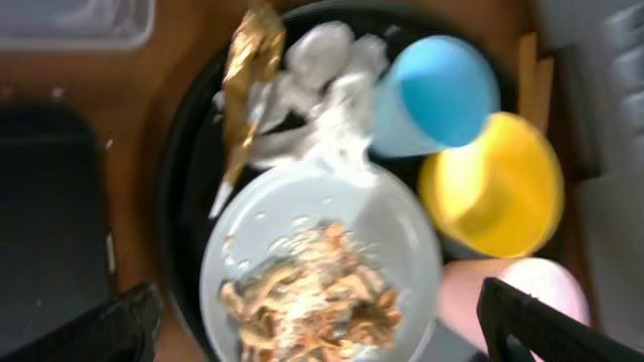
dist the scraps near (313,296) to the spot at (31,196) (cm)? 20.5 cm.
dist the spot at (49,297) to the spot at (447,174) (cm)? 32.1 cm.
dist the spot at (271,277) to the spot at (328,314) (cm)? 5.2 cm.
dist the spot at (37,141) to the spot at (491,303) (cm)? 28.3 cm.
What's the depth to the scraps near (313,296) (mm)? 247 mm.
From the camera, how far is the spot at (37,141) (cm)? 22.2 cm.
